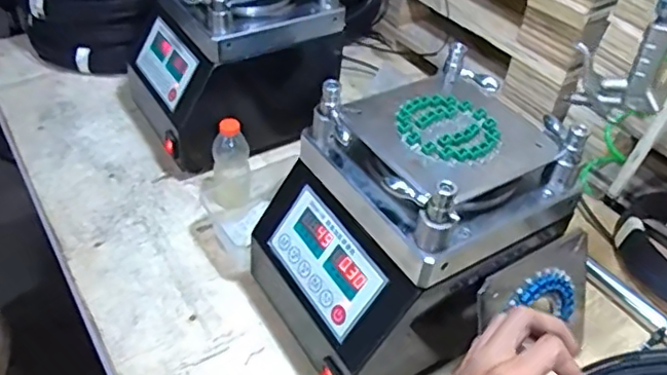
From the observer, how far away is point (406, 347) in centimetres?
73.6

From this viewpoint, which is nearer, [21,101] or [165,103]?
[165,103]

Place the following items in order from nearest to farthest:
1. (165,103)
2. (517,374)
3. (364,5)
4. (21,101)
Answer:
(517,374), (165,103), (21,101), (364,5)

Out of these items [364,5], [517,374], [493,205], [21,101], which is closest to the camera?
[517,374]

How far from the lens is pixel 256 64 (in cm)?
94.4

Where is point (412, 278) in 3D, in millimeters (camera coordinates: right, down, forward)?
(71, 83, 550)

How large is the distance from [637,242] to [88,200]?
0.79 metres

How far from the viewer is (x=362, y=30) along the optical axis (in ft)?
4.34

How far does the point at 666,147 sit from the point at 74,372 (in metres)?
1.35

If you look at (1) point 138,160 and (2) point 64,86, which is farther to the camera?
(2) point 64,86

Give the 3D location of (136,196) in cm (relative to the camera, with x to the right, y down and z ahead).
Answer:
(-29.8, 1.4, 88.7)

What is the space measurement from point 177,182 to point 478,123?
50.2 cm

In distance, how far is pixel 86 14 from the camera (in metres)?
1.05

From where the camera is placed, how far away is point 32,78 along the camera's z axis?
109.0cm

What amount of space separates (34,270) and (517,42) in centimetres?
137.0

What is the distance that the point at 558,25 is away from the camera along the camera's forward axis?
1.06 metres

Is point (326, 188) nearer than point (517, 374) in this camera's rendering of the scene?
No

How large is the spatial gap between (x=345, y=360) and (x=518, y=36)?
31.26 inches

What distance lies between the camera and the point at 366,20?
4.273ft

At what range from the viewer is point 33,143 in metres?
0.95

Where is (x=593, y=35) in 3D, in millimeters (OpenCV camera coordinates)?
(432, -254, 1007)

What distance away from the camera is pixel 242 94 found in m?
0.95

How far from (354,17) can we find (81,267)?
30.50 inches
